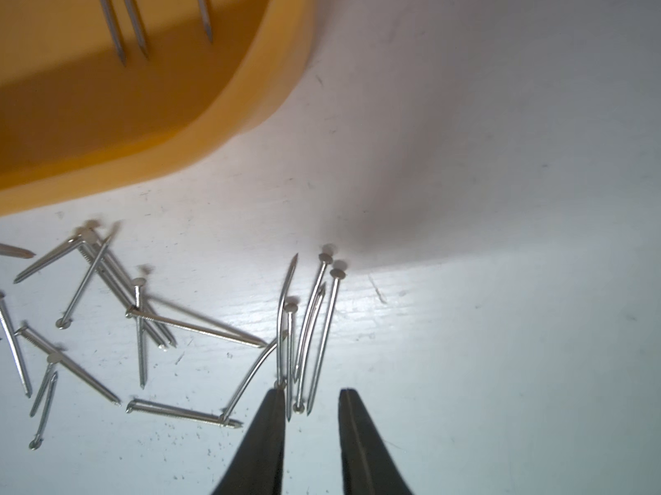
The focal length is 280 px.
point-to-point distance the surface at (381, 51)–the surface at (373, 190) (cm): 4.8
lens-to-surface at (402, 365) distance (cm): 14.7
distance camera to the surface at (577, 254) (cm): 12.4
the surface at (264, 25) camera distance (cm): 4.8
the surface at (402, 365) ↔ the surface at (264, 25) distance (cm): 14.4
